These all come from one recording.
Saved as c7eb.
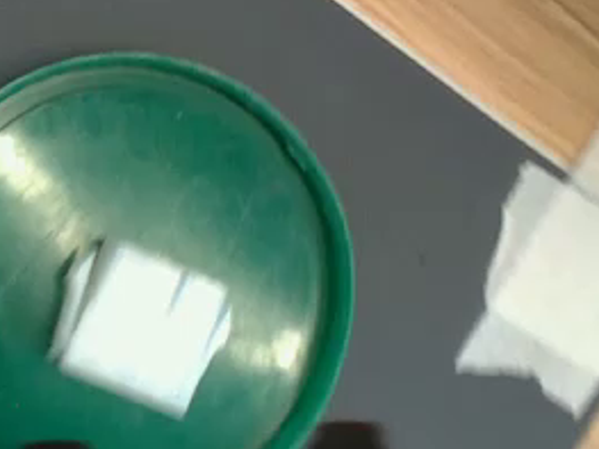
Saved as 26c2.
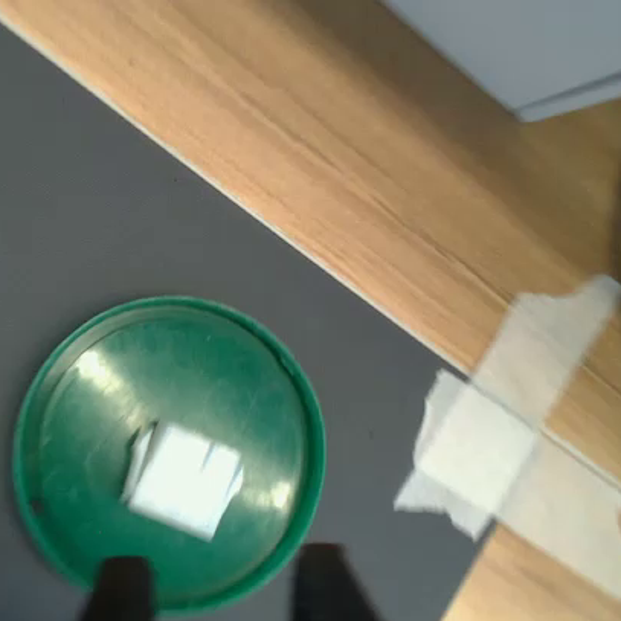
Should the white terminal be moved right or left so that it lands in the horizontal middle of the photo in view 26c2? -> Right.
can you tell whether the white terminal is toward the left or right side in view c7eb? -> Left.
